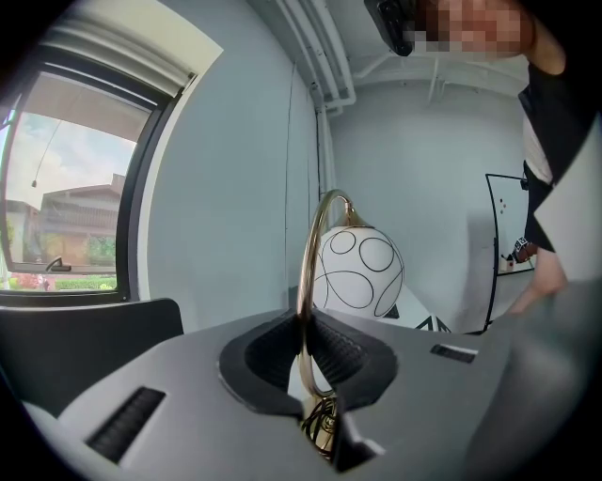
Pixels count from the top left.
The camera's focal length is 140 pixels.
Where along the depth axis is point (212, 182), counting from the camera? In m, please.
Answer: 0.307 metres
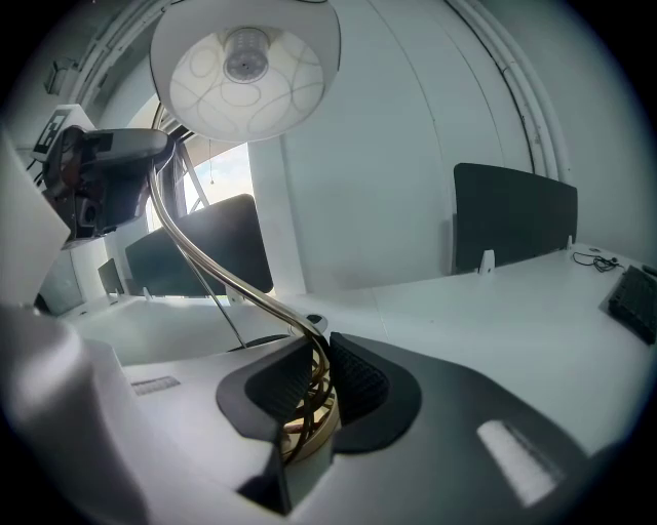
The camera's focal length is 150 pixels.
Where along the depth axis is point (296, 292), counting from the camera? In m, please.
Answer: 0.427 metres
